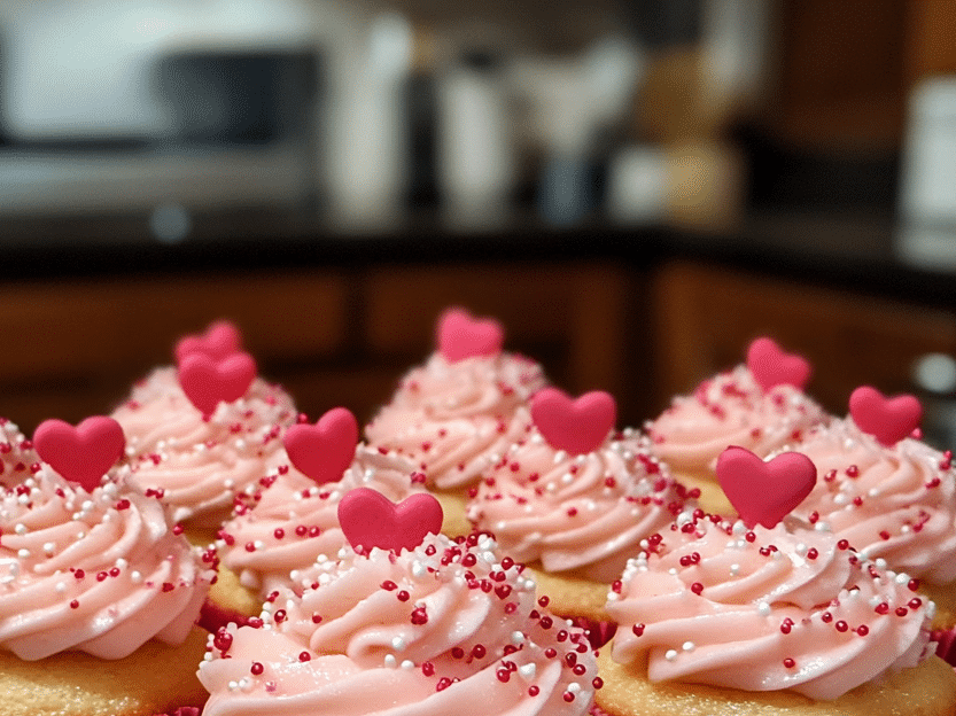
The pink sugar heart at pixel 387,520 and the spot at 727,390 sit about 18.0 centimetres from each other.
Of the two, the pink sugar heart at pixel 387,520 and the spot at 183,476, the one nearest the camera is the pink sugar heart at pixel 387,520.
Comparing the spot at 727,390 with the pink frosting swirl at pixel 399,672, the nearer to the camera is the pink frosting swirl at pixel 399,672.
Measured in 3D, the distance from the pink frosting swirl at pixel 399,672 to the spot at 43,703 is 7.2 centimetres.
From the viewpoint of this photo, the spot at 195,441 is 48.1 centimetres away.
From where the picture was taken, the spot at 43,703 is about 37.9 centimetres away.
